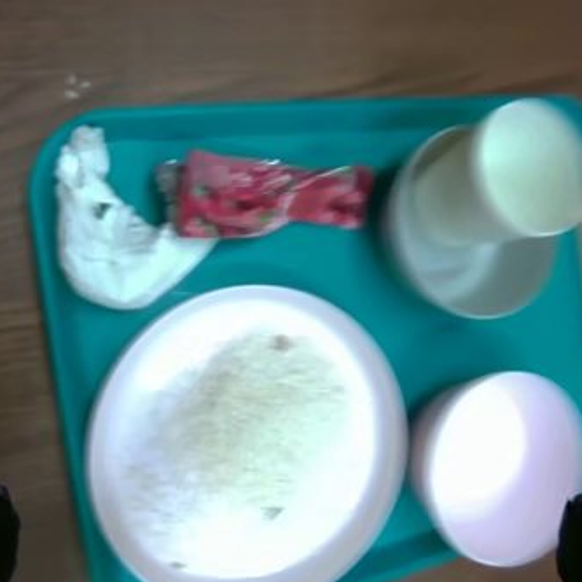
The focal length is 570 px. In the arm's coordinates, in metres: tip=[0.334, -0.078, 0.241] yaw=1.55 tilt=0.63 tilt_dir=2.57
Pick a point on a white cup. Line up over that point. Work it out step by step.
White cup: pixel (504, 189)
Spot straight below the gripper: (134, 402)
Gap right in the picture ≈ 0.181 m
Gap up in the picture ≈ 0.117 m
Picture right, in the arm's axes = (cos(yaw), sin(yaw)) = (cos(1.55), sin(1.55)) = (0.021, 1.000)
Picture up, in the arm's axes = (-sin(yaw), cos(yaw)) = (-1.000, 0.021)
Move = gap right × picture right + gap up × picture up = 0.181 × (0.021, 1.000) + 0.117 × (-1.000, 0.021) = (-0.113, 0.183) m
Goal = tip + move = (0.334, -0.078) + (-0.113, 0.183) = (0.221, 0.105) m
Length of the move = √((-0.113)² + 0.183²) = 0.215 m
Lined up before the move (within 0.02 m)? 0.215 ≥ 0.02, so no
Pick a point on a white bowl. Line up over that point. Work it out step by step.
White bowl: pixel (500, 441)
Spot straight below the gripper: (134, 402)
Gap right in the picture ≈ 0.245 m
Gap up in the picture ≈ -0.031 m
Picture right, in the arm's axes = (cos(yaw), sin(yaw)) = (cos(1.55), sin(1.55)) = (0.021, 1.000)
Picture up, in the arm's axes = (-sin(yaw), cos(yaw)) = (-1.000, 0.021)
Move = gap right × picture right + gap up × picture up = 0.245 × (0.021, 1.000) + (-0.031) × (-1.000, 0.021) = (0.036, 0.244) m
Goal = tip + move = (0.334, -0.078) + (0.036, 0.244) = (0.370, 0.166) m
Length of the move = √(0.036² + 0.244²) = 0.247 m
Lined up before the move (within 0.02 m)? 0.247 ≥ 0.02, so no
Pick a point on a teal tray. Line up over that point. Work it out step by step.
Teal tray: pixel (446, 348)
Spot straight below the gripper: (134, 402)
Gap right in the picture ≈ 0.209 m
Gap up in the picture ≈ 0.032 m
Picture right, in the arm's axes = (cos(yaw), sin(yaw)) = (cos(1.55), sin(1.55)) = (0.021, 1.000)
Picture up, in the arm's axes = (-sin(yaw), cos(yaw)) = (-1.000, 0.021)
Move = gap right × picture right + gap up × picture up = 0.209 × (0.021, 1.000) + 0.032 × (-1.000, 0.021) = (-0.028, 0.210) m
Goal = tip + move = (0.334, -0.078) + (-0.028, 0.210) = (0.306, 0.132) m
Length of the move = √((-0.028)² + 0.210²) = 0.212 m
Lined up before the move (within 0.02 m)? 0.212 ≥ 0.02, so no
